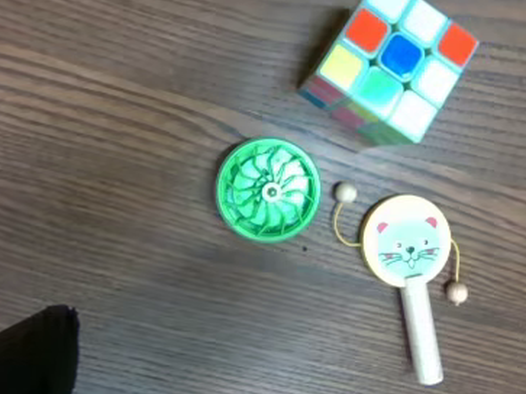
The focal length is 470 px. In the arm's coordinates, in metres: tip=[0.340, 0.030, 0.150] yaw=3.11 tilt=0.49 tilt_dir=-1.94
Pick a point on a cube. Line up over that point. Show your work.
Cube: at (381, 83)
Spot straight below the gripper: (260, 234)
Offset right in the image ~ 0.050 m
Offset up in the image ~ 0.070 m
Image right, in the arm's axes = (cos(yaw), sin(yaw)) = (cos(3.11), sin(3.11)) = (-1.000, 0.032)
Image up, in the arm's axes = (-sin(yaw), cos(yaw)) = (-0.032, -1.000)
Move = offset right * image right + offset up * image up = 0.050 * (-1.000, 0.032) + 0.070 * (-0.032, -1.000) = (-0.052, -0.068) m
New position = tip + move = (0.340, 0.030) + (-0.052, -0.068) = (0.288, -0.038) m
Length of the move = sqrt((-0.052)**2 + (-0.068)**2) = 0.086 m
Lined up already (within 0.02 m)? 0.086 >= 0.02, so no
